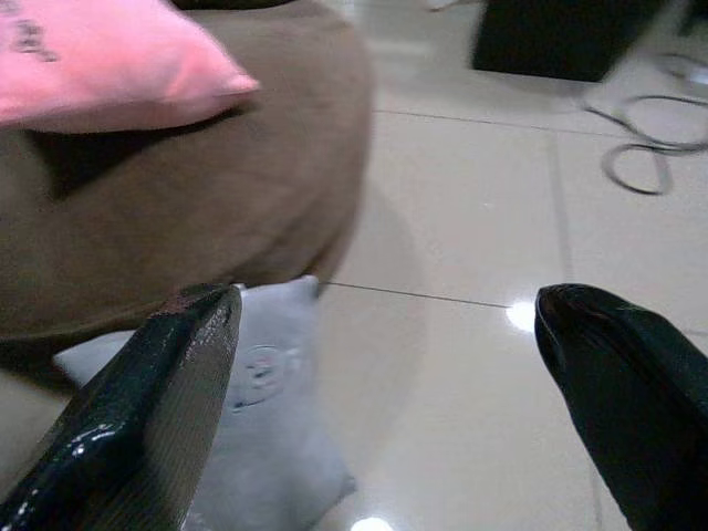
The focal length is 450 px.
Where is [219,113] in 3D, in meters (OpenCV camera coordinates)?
(-0.161, -0.182, 0.550)

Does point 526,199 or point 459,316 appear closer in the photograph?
point 459,316

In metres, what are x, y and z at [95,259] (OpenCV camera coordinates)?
(-0.272, -0.003, 0.478)

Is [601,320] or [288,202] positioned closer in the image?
[601,320]

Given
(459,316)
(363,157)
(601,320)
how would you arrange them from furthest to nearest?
(459,316) → (363,157) → (601,320)

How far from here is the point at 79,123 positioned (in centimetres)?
44.2

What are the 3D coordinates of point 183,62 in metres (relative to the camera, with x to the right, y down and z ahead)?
(-0.181, -0.214, 0.482)

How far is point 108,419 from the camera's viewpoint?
0.057 m

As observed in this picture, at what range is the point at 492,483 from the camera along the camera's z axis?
2.240 ft

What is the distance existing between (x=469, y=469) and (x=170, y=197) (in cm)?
58.3

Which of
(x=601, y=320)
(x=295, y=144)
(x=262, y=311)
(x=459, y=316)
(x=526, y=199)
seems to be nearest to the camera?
(x=601, y=320)

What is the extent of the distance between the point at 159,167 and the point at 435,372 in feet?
1.791

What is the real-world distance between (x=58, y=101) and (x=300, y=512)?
1.801ft

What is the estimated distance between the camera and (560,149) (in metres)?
1.062

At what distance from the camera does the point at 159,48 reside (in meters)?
0.465

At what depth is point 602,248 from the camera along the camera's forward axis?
911 mm

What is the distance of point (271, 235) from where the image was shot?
1.777 feet

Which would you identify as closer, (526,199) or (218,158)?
(218,158)

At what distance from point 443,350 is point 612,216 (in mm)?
492

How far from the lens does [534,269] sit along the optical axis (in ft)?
2.921

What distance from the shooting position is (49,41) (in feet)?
1.357

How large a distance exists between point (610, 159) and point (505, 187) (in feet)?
0.904
